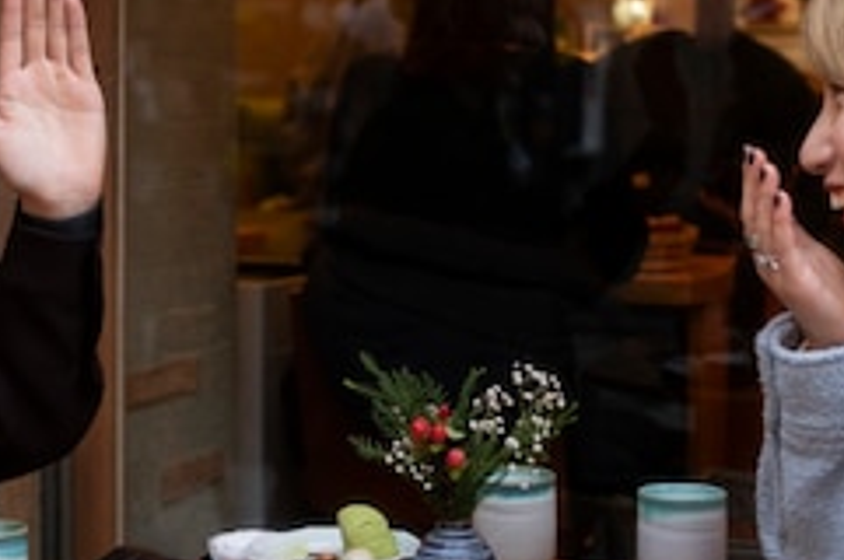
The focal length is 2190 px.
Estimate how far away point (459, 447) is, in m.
2.26
